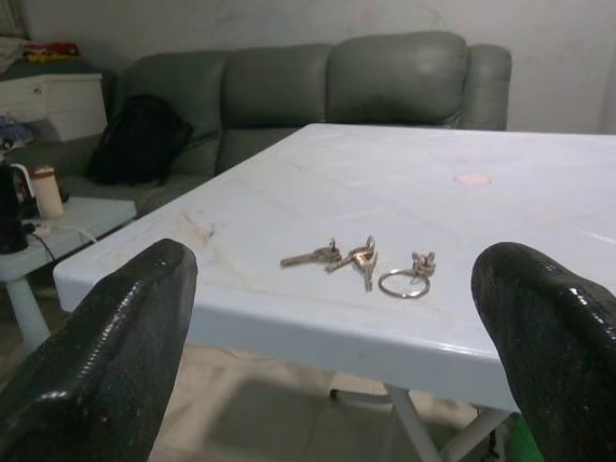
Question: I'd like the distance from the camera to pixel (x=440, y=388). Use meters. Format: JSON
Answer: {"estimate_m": 0.286}

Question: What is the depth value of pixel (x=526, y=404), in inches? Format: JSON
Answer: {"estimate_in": 3.2}

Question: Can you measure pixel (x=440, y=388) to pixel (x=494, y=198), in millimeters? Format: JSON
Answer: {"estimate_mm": 335}

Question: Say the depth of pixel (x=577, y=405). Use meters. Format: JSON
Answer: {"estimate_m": 0.068}

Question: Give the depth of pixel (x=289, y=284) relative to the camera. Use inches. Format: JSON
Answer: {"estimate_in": 14.5}

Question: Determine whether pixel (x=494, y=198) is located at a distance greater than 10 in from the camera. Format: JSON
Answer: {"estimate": true}

